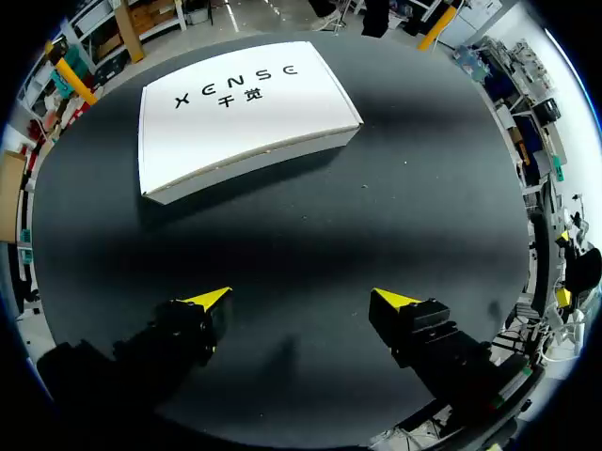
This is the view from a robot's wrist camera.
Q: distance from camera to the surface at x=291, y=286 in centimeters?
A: The camera is separated from the surface at x=291, y=286 by 17.0cm.
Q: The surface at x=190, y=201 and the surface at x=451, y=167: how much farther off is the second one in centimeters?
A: The front-to-back separation from the surface at x=190, y=201 back to the surface at x=451, y=167 is 5.9cm.
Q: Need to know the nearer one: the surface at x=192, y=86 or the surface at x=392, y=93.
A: Depth-wise, of the surface at x=192, y=86 and the surface at x=392, y=93, the nearer is the surface at x=192, y=86.
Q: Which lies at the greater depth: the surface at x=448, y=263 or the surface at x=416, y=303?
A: Of the surface at x=448, y=263 and the surface at x=416, y=303, the camera is farther from the surface at x=448, y=263.
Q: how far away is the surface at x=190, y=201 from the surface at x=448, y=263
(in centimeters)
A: A string stretched from the surface at x=448, y=263 to the surface at x=190, y=201 would measure 30.3cm.
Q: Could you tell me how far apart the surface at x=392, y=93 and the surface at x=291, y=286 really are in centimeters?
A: The surface at x=392, y=93 and the surface at x=291, y=286 sit about 28.7cm from each other.
